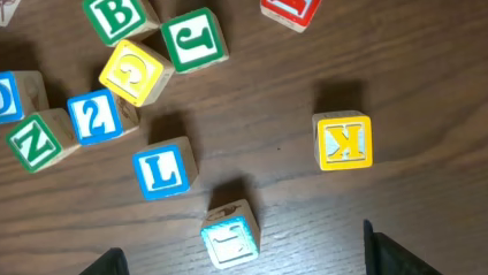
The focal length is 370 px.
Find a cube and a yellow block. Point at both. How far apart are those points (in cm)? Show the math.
Cube: pixel (192, 33), depth ≈ 21.2 cm
Yellow block: pixel (344, 132), depth ≈ 21.4 cm
Difference in the image plane ≈ 10.4 cm
Depth difference = 21.4 − 21.2 = 0.2 cm
Distance = √(difference in the image plane² + depth difference²) = √(10.4² + 0.2²) = 10.4 cm
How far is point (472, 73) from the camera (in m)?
0.231
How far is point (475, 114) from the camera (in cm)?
23.5
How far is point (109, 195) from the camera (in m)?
0.266
